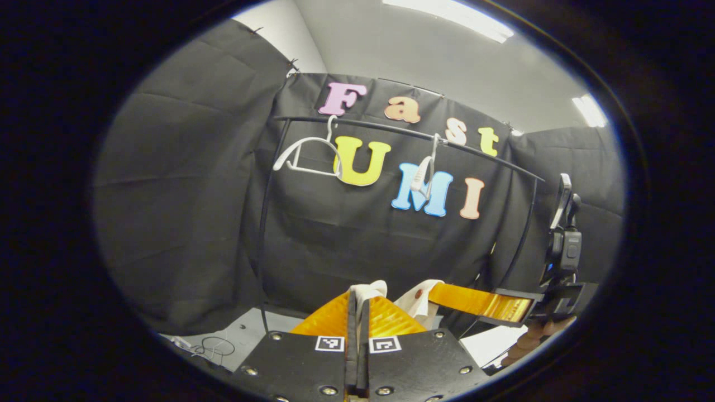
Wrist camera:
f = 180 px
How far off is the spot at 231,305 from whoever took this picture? 34.3 inches
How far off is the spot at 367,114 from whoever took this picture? 43.1 inches
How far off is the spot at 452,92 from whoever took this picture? 87.6 inches
